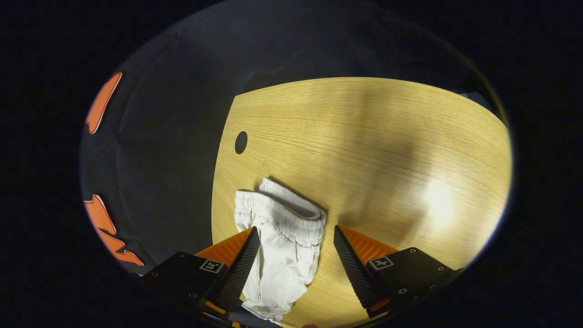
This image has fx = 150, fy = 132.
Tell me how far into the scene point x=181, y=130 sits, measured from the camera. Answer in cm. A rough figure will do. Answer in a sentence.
The camera sees point x=181, y=130 at a depth of 33 cm.
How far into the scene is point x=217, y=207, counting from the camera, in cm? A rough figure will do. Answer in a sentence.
In this image, the depth of point x=217, y=207 is roughly 40 cm.
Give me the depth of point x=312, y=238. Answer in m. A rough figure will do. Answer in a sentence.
The distance from the camera to point x=312, y=238 is 0.15 m.
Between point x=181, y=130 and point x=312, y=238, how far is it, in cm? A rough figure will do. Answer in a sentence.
Point x=181, y=130 lies at a distance from point x=312, y=238 of about 45 cm.
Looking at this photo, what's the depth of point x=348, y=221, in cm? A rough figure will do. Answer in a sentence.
Point x=348, y=221 has a depth from the camera of 15 cm.
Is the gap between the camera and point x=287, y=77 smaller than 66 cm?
Yes.
